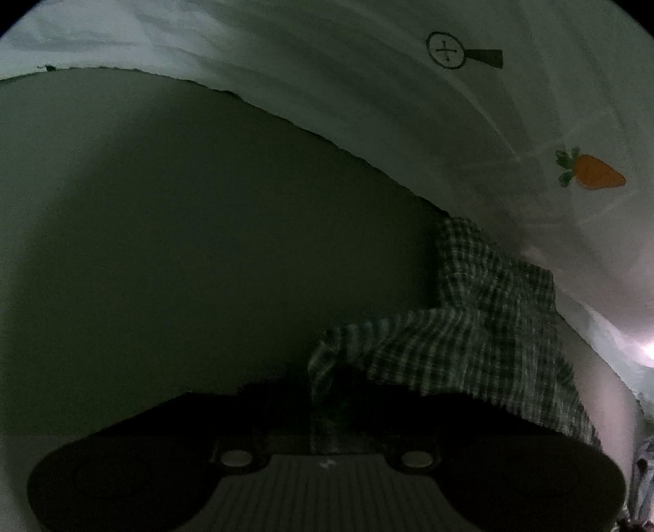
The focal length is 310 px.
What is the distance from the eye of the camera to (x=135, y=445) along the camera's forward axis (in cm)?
5.9

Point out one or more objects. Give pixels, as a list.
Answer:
- grey table [184,246]
- green-and-white checked shirt [482,340]
- white cloth backdrop [409,102]

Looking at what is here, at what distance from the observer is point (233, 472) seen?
2.25 inches

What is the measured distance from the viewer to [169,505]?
4.2cm

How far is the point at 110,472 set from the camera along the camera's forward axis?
4.7 cm
